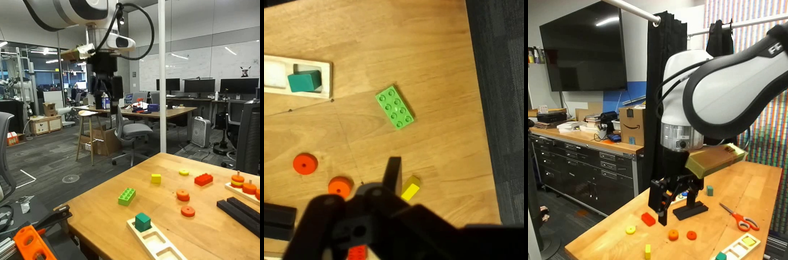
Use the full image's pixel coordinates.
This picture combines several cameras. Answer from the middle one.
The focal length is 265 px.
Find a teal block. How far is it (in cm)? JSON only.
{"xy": [303, 82], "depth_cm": 36.6}
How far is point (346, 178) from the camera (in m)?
0.463
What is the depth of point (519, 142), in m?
1.336
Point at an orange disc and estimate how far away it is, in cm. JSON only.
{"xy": [339, 185], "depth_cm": 44.2}
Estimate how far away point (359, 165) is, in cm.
45.7
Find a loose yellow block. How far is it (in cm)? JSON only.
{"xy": [411, 188], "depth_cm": 44.5}
